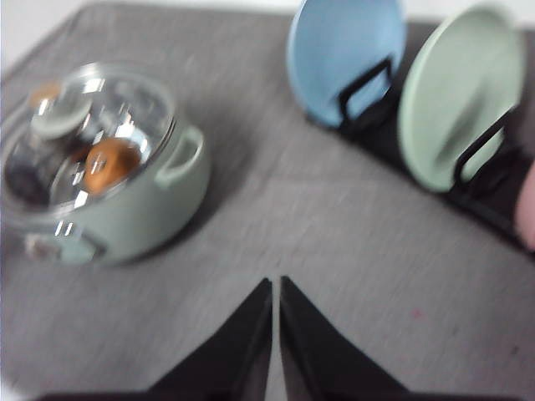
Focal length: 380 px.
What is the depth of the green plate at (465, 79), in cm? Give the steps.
Physical span ≈ 18.7 cm
Opposite edges: (405, 157), (512, 21)
Span in pixels = √((512 - 405)² + (157 - 21)²) = 173 px
Distance from the camera = focal length · physical span / span in pixels = 380 · 18.7 / 173 = 41.1 cm
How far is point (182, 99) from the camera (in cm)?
66.3
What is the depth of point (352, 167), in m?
0.517
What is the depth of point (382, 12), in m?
0.508
